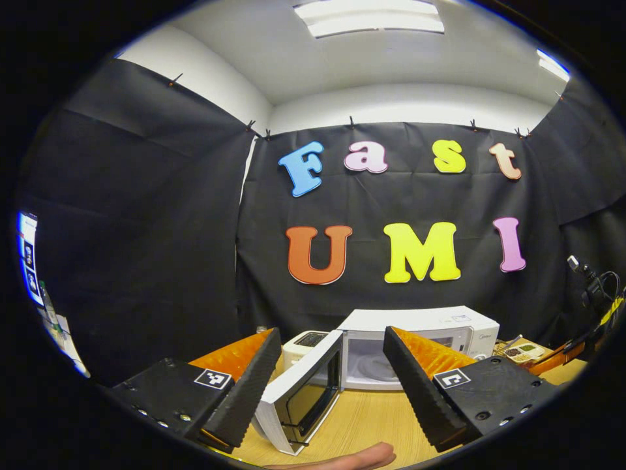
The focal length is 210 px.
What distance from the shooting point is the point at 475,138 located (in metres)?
0.843

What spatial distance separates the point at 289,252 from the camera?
986 millimetres

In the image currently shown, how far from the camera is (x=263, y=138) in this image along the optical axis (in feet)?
4.109

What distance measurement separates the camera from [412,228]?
2.807ft

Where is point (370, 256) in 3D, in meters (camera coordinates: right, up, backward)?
(0.248, -0.106, -0.881)

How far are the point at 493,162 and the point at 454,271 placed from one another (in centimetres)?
75.8

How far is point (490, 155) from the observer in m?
0.785

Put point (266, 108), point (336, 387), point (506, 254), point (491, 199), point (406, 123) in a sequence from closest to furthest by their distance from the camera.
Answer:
point (336, 387)
point (506, 254)
point (491, 199)
point (406, 123)
point (266, 108)

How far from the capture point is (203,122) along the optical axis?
875 millimetres

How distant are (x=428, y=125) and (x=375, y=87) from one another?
1.236 metres

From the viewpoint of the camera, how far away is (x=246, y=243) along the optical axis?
1020 millimetres

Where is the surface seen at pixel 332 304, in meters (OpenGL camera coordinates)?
(0.079, -0.347, -0.868)

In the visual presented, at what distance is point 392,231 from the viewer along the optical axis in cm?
87.7

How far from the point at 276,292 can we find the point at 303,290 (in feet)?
0.435

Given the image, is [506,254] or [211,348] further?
[211,348]

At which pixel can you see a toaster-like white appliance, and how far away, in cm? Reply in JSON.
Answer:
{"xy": [304, 344], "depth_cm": 50.6}

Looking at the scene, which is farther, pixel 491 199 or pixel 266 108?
pixel 266 108

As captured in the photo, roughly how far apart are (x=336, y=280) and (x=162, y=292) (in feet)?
2.530
